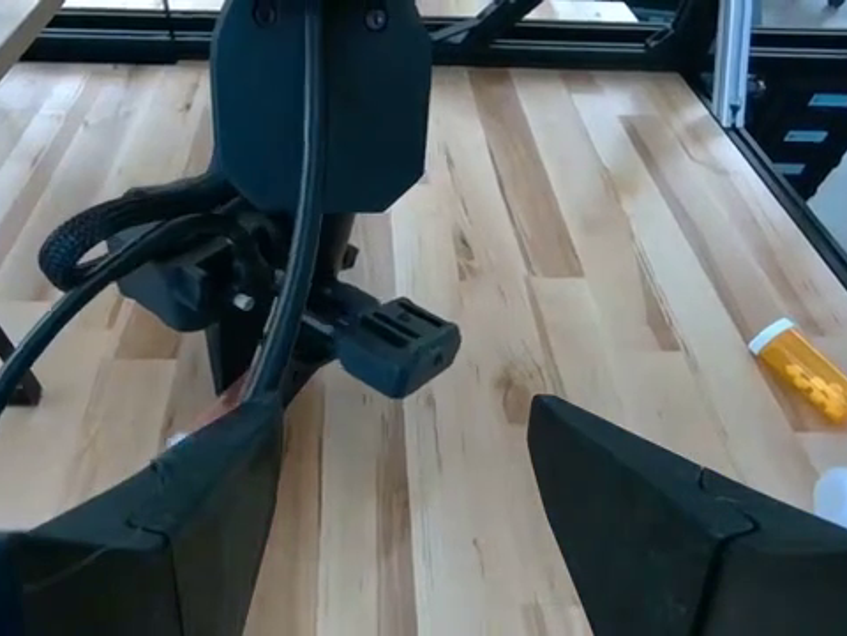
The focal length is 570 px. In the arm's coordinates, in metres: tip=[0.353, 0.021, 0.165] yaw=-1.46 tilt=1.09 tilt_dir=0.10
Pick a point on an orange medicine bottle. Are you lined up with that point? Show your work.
Orange medicine bottle: at (782, 350)
Where the gripper would land, going straight down: below the image
Offset right in the image ~ 0.238 m
Offset up in the image ~ 0.155 m
Image right, in the arm's axes = (cos(yaw), sin(yaw)) = (cos(-1.46), sin(-1.46)) = (0.111, -0.994)
Image up, in the arm's axes = (-sin(yaw), cos(yaw)) = (0.994, 0.111)
Move = offset right * image right + offset up * image up = 0.238 * (0.111, -0.994) + 0.155 * (0.994, 0.111) = (0.180, -0.219) m
Goal = tip + move = (0.353, 0.021) + (0.180, -0.219) = (0.533, -0.198) m
Length of the move = sqrt(0.180**2 + (-0.219)**2) = 0.283 m
Lined up (within 0.02 m)? 0.283 >= 0.02, so no
